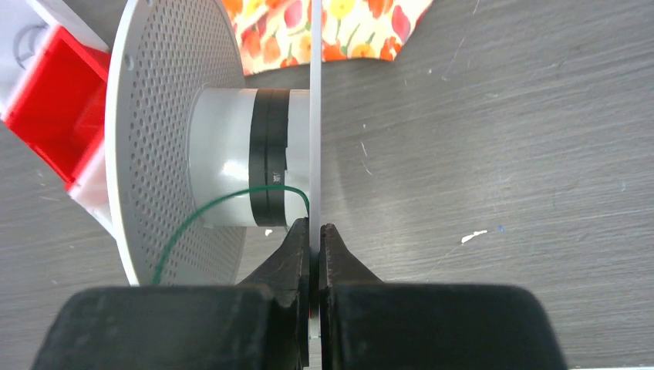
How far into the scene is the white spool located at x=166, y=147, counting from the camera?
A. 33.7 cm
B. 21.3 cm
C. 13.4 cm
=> C
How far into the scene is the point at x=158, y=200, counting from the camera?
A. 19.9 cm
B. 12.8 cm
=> B
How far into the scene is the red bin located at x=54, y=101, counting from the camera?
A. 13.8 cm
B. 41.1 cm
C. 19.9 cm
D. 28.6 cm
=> B
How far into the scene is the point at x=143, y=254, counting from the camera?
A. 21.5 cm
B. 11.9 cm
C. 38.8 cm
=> B
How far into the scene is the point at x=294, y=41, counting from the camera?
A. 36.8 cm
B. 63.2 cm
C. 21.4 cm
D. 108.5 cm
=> A
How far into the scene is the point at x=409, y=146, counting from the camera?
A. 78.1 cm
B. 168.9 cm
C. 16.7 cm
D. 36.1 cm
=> D
